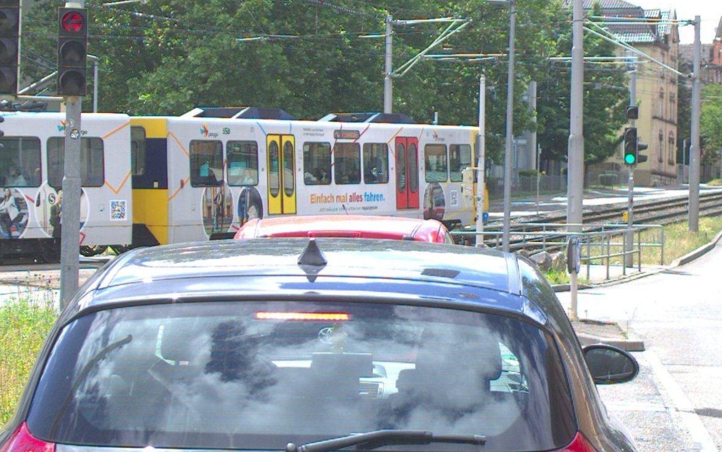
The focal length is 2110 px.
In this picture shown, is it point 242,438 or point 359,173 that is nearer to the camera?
point 242,438

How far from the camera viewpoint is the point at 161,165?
49.1 m

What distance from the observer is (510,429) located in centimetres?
485

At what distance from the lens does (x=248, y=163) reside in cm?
5216

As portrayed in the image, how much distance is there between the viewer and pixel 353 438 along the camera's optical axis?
4835 mm

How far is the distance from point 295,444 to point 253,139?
4783 centimetres

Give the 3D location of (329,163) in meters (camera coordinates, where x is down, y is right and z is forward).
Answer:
(-1.62, -0.84, 55.71)

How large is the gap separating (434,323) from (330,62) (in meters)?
71.6

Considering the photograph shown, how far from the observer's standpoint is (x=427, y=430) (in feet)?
16.6

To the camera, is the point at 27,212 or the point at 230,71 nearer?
the point at 27,212

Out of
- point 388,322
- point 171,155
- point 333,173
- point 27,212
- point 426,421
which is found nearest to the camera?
point 388,322

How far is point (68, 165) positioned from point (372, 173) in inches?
506

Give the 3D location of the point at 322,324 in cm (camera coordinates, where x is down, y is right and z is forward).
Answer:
(22, -9, 482)

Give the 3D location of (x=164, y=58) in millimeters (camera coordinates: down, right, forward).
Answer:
(-6135, -7275, 78191)

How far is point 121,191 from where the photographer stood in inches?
1904

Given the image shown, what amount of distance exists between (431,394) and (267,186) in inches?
1859

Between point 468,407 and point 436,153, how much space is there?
186 ft

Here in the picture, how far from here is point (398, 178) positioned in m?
60.5

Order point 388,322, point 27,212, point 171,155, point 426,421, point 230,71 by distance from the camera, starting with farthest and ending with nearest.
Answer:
point 230,71, point 171,155, point 27,212, point 426,421, point 388,322

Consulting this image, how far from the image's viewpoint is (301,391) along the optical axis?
506cm

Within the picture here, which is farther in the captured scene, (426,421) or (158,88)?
(158,88)

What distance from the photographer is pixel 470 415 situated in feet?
16.4

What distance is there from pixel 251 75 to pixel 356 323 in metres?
68.4
